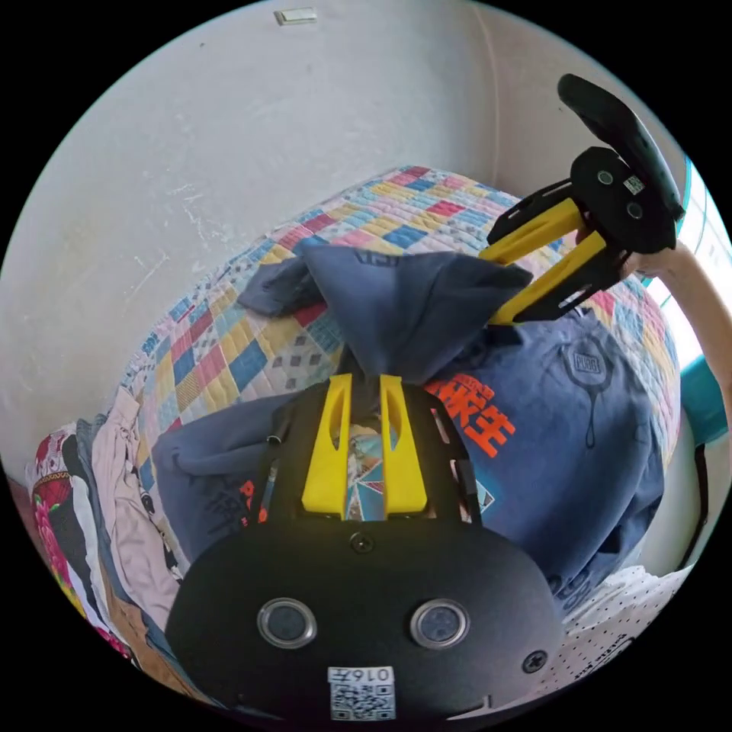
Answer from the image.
> In this picture, how far from the camera is the spot at pixel x=206, y=374 in centimeters? No need to be exact. Spell it out.
thirty-two centimetres
> In this picture, how far from the camera is the spot at pixel x=189, y=288 in centimeters? No need to be exact. Spell it out.
forty-two centimetres
> In this picture, how far from the camera is the spot at pixel x=518, y=455 in centimeters? No need to be exact. Spell it out.
eighteen centimetres
> In this picture, how far from the camera is the spot at pixel x=337, y=200 in centimeters? No need to be exact. Spell it out.
forty-seven centimetres
> In this picture, how far from the camera is the spot at pixel x=372, y=230 in centimeters? No need to be exact. Spell it out.
thirty-eight centimetres
> In this picture, how far from the camera is the spot at pixel x=403, y=478 in centimeters? No need to be exact. Spell it out.
seven centimetres
> Please report the distance between the lens and the spot at pixel x=304, y=342. In centimeters, please. No need to be exact. Spell it out.
twenty-nine centimetres
> How far does the spot at pixel x=372, y=230 sit from the spot at pixel x=304, y=342 in centimeters? No need to be exact. Spell it out.
twenty-seven centimetres
